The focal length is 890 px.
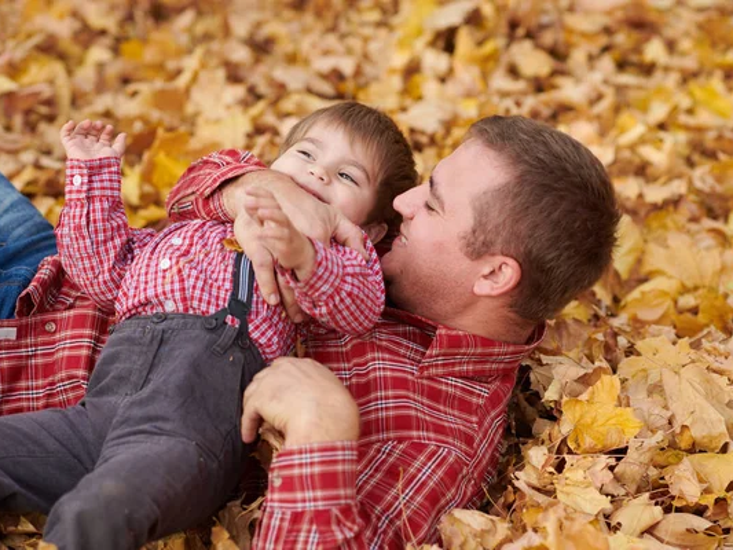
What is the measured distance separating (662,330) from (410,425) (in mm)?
1182

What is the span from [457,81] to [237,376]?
9.32 ft

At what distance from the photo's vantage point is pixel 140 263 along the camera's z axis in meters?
2.23

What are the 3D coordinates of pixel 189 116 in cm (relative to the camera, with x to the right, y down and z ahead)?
(-85, -76, 426)

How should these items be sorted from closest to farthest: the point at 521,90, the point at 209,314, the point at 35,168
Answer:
the point at 209,314, the point at 35,168, the point at 521,90

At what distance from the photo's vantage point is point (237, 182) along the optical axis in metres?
2.32

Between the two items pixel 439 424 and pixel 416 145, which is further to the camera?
pixel 416 145

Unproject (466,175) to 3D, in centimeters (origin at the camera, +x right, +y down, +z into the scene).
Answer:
(26, -26, 233)

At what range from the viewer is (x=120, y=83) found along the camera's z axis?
452cm

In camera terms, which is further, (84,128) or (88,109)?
(88,109)

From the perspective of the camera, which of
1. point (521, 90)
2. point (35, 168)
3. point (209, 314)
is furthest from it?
point (521, 90)

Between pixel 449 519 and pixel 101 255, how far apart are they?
1.10 metres

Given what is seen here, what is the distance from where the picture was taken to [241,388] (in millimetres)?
2014

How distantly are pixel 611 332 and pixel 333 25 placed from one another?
2953mm

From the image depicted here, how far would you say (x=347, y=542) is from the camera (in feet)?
5.97

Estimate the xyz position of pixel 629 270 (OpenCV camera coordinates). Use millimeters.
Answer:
(983, -18, 3345)

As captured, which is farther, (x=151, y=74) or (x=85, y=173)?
(x=151, y=74)

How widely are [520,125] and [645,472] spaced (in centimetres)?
95

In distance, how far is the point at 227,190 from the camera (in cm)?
234

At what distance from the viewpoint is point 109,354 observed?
82.4 inches

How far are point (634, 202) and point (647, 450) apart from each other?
67.0 inches

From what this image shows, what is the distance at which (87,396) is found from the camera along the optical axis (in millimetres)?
2082

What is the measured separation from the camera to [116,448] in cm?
187
